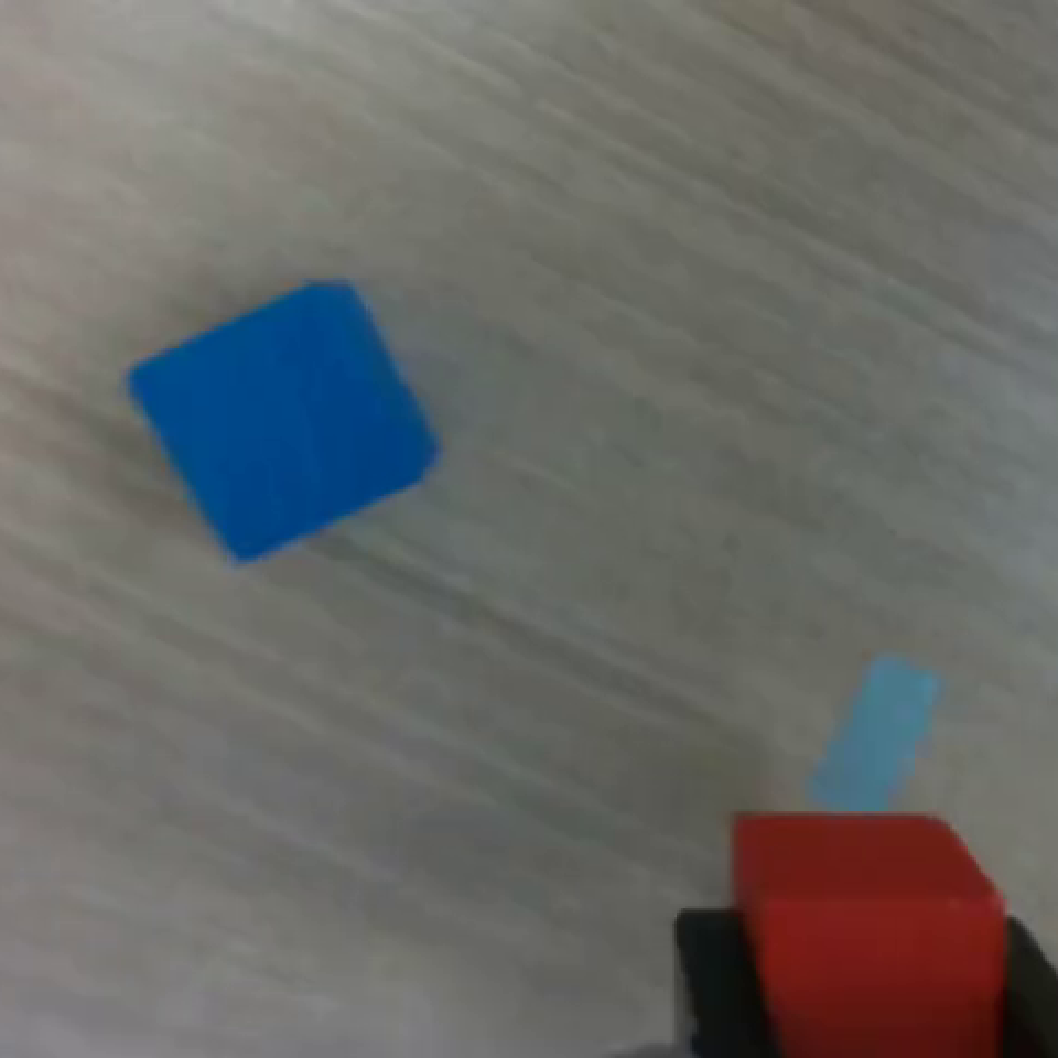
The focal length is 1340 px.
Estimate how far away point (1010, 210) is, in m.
0.17
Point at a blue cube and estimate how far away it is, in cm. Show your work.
Pixel: (283, 413)
Opposite edges: (237, 320), (332, 519)
Span in the image = √((332 - 237)² + (519 - 320)²) = 221 px
True span ≈ 2.5 cm
Distance from the camera = focal length × true span / span in the image = 1340 × 2.5 / 221 = 15.2 cm
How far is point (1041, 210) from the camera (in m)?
0.17
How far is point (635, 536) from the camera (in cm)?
18.3
